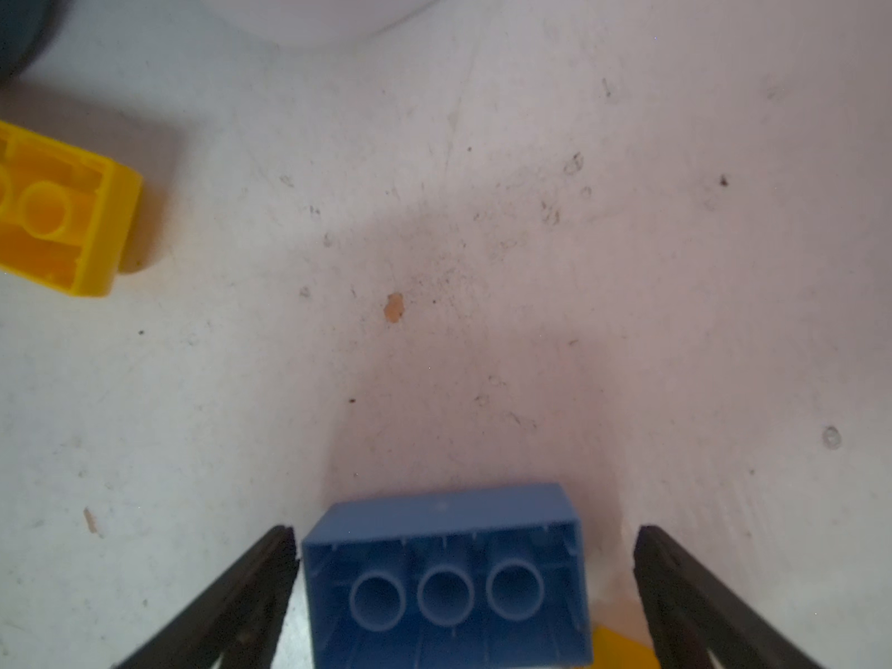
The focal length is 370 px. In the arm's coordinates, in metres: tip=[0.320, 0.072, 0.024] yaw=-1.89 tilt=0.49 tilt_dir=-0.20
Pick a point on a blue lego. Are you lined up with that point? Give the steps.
Blue lego: pixel (446, 581)
Going straight down, the gripper lands at: (455, 547)
Gap right in the picture ~ -0.003 m
Gap up in the picture ~ -0.007 m
Picture right, in the arm's axes = (cos(yaw), sin(yaw)) = (cos(-1.89), sin(-1.89)) = (-0.314, -0.949)
Picture up, in the arm's axes = (-sin(yaw), cos(yaw)) = (0.949, -0.314)
Move = gap right * picture right + gap up * picture up = -0.003 * (-0.314, -0.949) + (-0.007) * (0.949, -0.314) = (-0.006, 0.005) m
Goal = tip + move = (0.320, 0.072) + (-0.006, 0.005) = (0.314, 0.077) m
Distance to move = sqrt((-0.006)**2 + 0.005**2) = 0.008 m
Lined up (within 0.02 m)? 0.008 < 0.02, so yes
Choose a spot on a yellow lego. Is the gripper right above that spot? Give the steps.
Yellow lego: pixel (41, 200)
Going straight down, the gripper lands at: (455, 547)
Gap right in the picture ~ -0.100 m
Gap up in the picture ~ 0.082 m
Picture right, in the arm's axes = (cos(yaw), sin(yaw)) = (cos(-1.89), sin(-1.89)) = (-0.314, -0.949)
Picture up, in the arm's axes = (-sin(yaw), cos(yaw)) = (0.949, -0.314)
Move = gap right * picture right + gap up * picture up = -0.100 * (-0.314, -0.949) + 0.082 * (0.949, -0.314) = (0.109, 0.069) m
Goal = tip + move = (0.320, 0.072) + (0.109, 0.069) = (0.429, 0.141) m
Distance to move = sqrt(0.109**2 + 0.069**2) = 0.129 m
Lined up (within 0.02 m)? 0.129 >= 0.02, so no
